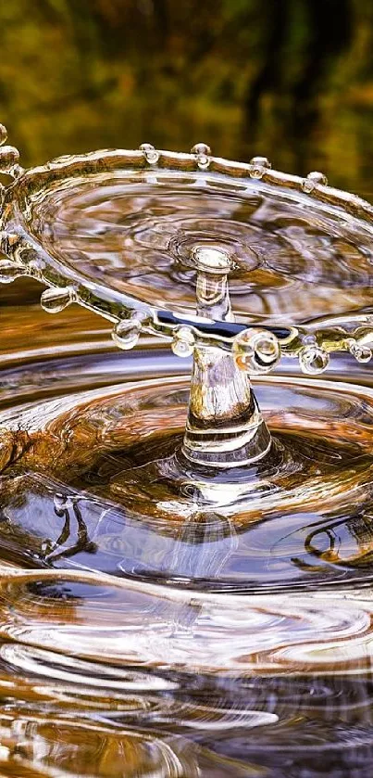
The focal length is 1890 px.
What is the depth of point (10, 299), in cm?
25.8
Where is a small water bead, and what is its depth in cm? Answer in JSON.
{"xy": [256, 350], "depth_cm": 17.4}
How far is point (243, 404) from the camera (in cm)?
19.9
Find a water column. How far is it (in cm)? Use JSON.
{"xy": [223, 378], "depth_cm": 19.7}
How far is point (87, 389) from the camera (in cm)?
22.9
